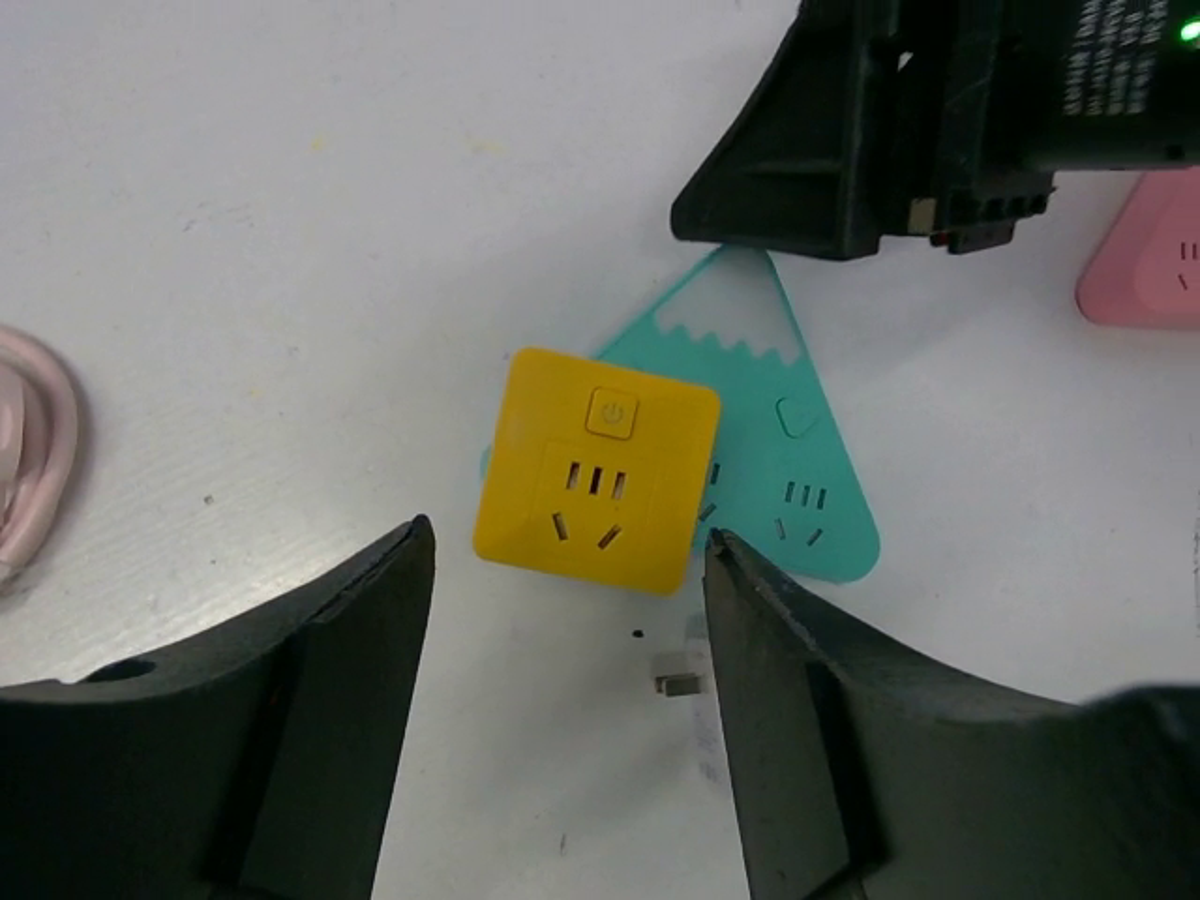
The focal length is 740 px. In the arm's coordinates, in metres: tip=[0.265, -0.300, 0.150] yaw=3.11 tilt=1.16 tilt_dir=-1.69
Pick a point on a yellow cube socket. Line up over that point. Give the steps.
Yellow cube socket: at (597, 467)
Where the gripper would land: (539, 568)
Error right in the image ≈ 0.014 m
Error up in the image ≈ 0.026 m
Image right, in the arm's axes = (cos(yaw), sin(yaw)) = (cos(3.11), sin(3.11)) = (-1.000, 0.032)
Image up, in the arm's axes = (-sin(yaw), cos(yaw)) = (-0.032, -1.000)
Move = error right · image right + error up · image up = 0.014 · (-1.000, 0.032) + 0.026 · (-0.032, -1.000) = (-0.015, -0.026) m
Target = tip + move = (0.265, -0.300) + (-0.015, -0.026) = (0.250, -0.326) m
Distance to move = √((-0.015)² + (-0.026)²) = 0.030 m
Lined up before the move (within 0.02 m)? 0.030 ≥ 0.02, so no
